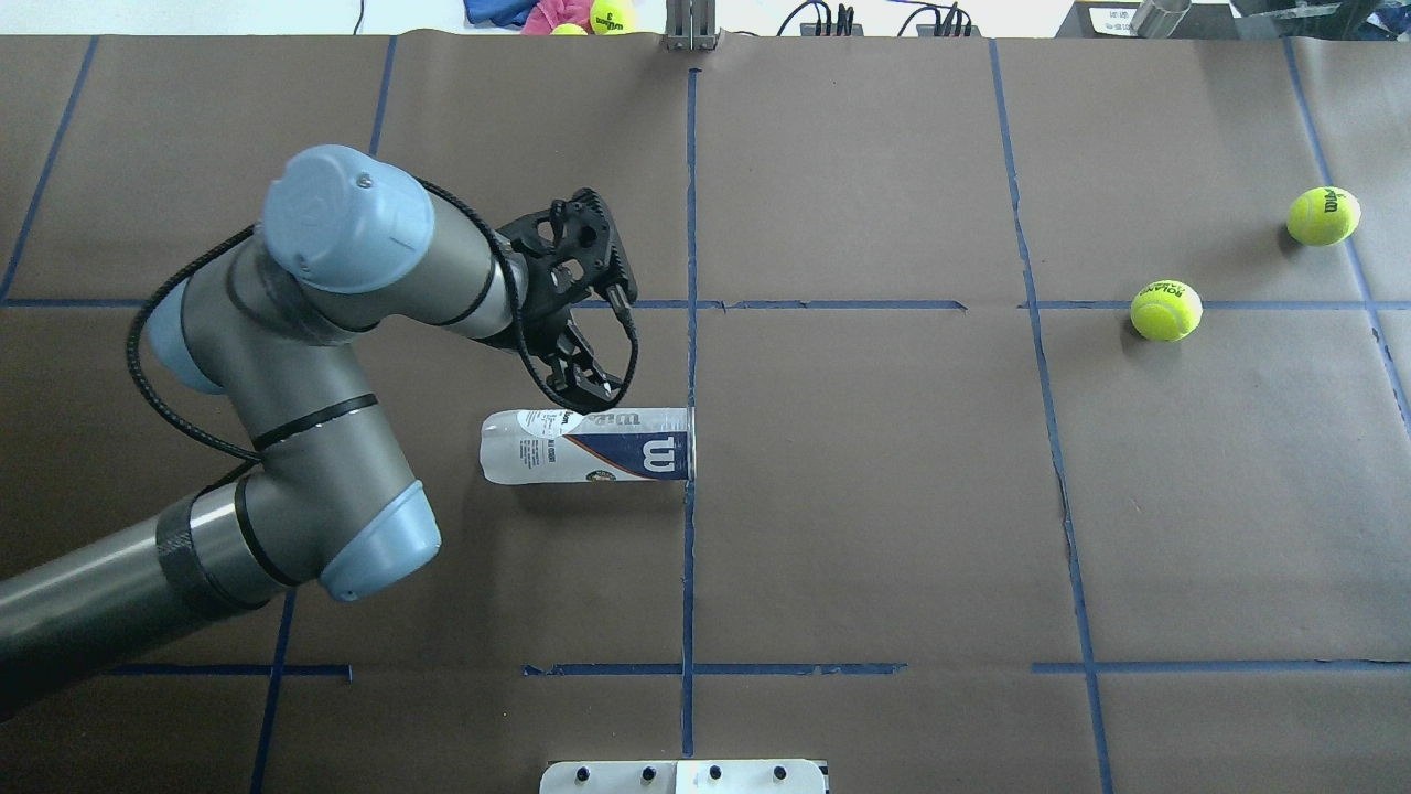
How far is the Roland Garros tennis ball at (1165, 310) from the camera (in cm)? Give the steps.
Edges: (1165, 280), (1165, 341)
True size ≈ 6.6 cm
Size in pixels = 341 - 280 = 61 px
Focal length ≈ 770 px
Depth = focal length · true size / size in pixels = 770 · 6.6 / 61 = 83.3 cm
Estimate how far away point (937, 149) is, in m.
0.980
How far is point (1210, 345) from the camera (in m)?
0.886
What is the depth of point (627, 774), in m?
0.708
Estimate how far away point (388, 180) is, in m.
0.406
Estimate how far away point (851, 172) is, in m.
0.968
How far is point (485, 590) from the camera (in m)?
0.785
